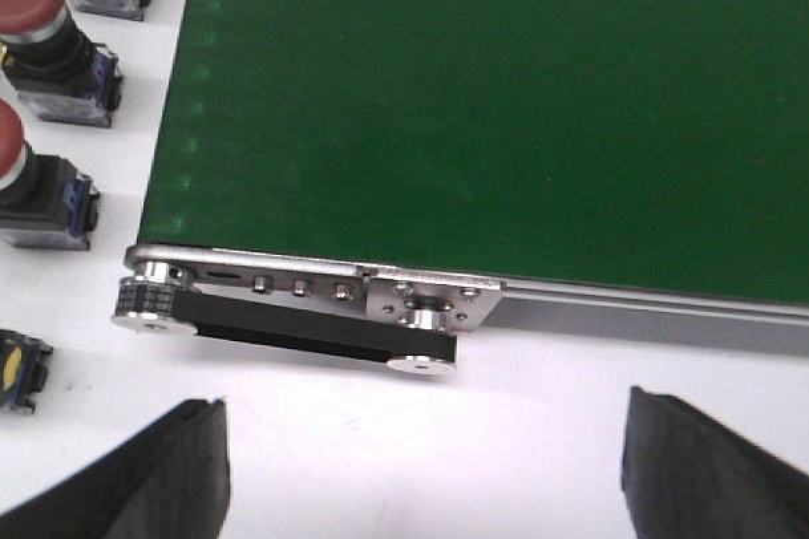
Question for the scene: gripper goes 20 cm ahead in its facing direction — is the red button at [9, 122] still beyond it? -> No.
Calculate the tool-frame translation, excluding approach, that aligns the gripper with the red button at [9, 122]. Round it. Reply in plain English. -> The alignment correction needed for the red button at [9, 122] in the gripper frame is 14 cm left and 5 cm up.
